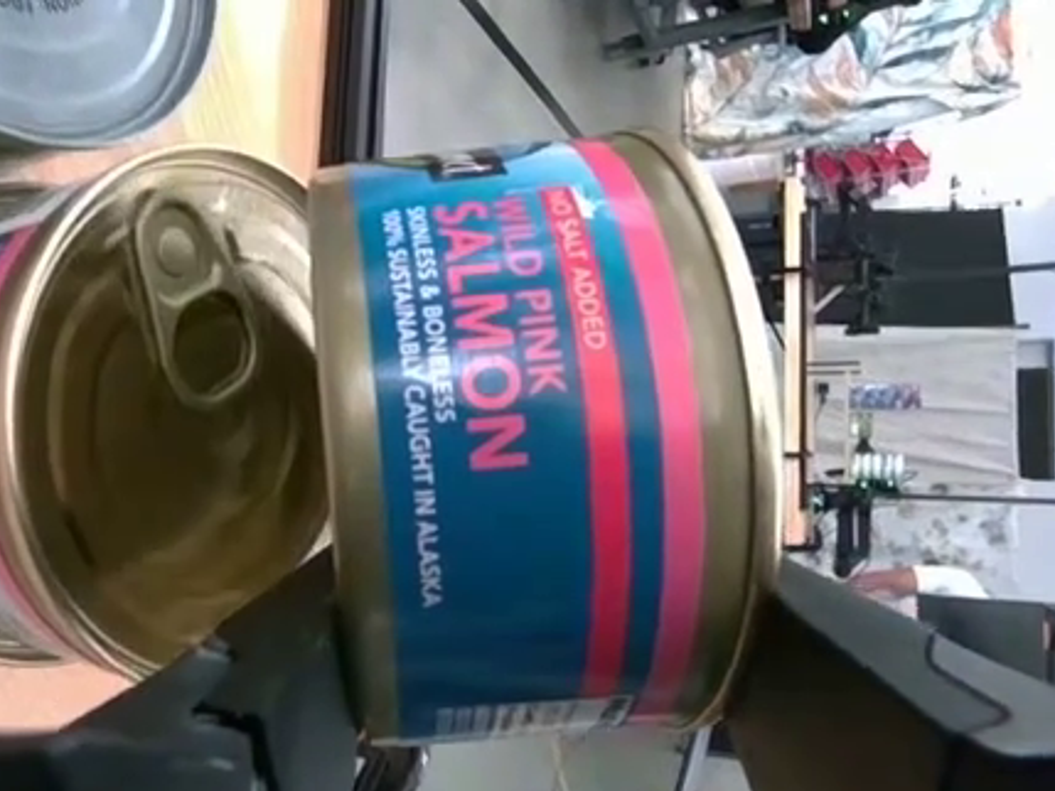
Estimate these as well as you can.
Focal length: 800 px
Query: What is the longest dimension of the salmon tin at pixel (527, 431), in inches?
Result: Approx. 3 inches.
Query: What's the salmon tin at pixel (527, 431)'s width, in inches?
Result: Approx. 2 inches.
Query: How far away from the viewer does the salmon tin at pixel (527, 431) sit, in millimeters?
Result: Approx. 78 millimeters.
